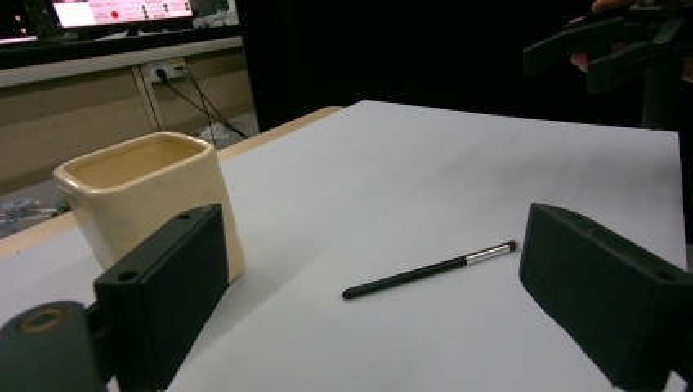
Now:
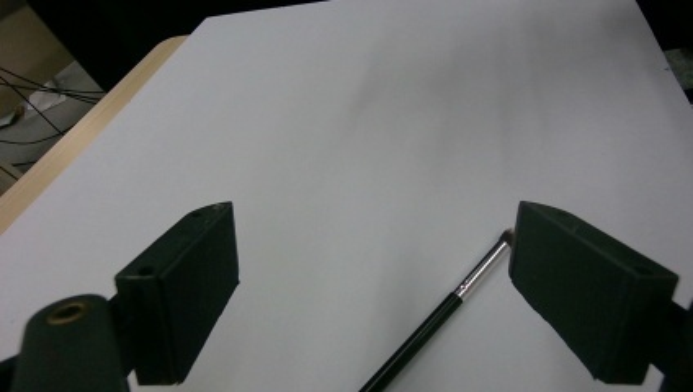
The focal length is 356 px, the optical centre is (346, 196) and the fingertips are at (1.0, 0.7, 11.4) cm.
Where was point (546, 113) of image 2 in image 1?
[577, 198]
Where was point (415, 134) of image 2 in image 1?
[478, 191]
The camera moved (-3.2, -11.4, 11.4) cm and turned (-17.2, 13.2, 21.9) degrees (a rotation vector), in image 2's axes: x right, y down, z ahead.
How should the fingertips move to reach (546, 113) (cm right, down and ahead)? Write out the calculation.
In image 1: (577, 198)
Lens distortion: small
Without the rotation = (577, 198) rotated by (17.2, -13.2, -21.9) degrees = (453, 26)
Shift in x = 453 − 546 = -93 px
Pixels from centre = 453 − 346 = 107 px
Depth = (focal length × move right − pixels from centre × move ahead) ÷ shift = (356 × (-3.2) − 107 × 11.4) ÷ (-93) = (-1139.2 − 1219.8) ÷ (-93) = -2359 ÷ (-93) = 25.4 cm
Right of the camera ≈ 14.4 cm
Down from the camera ≈ -6.0 cm
Offset = (right, down, depth) − fingertips = (14.4, -6.0, 25.4) − (1.0, 0.7, 11.4) = (13.4, -6.7, 14.0) cm
Between the fingers? no
